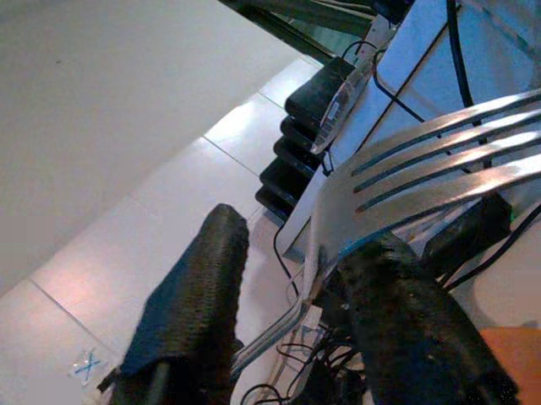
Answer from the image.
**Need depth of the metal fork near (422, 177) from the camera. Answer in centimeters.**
The camera is 7.6 centimeters from the metal fork near (422, 177).

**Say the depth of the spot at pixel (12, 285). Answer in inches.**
Around 28.8 inches.

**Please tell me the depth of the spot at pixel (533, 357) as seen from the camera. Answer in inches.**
Maybe 6.8 inches.

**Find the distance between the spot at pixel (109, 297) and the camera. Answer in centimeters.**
75.0 centimeters, roughly.

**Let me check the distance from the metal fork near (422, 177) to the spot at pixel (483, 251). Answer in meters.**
0.410 meters or so.

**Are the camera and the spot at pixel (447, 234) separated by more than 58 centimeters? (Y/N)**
N

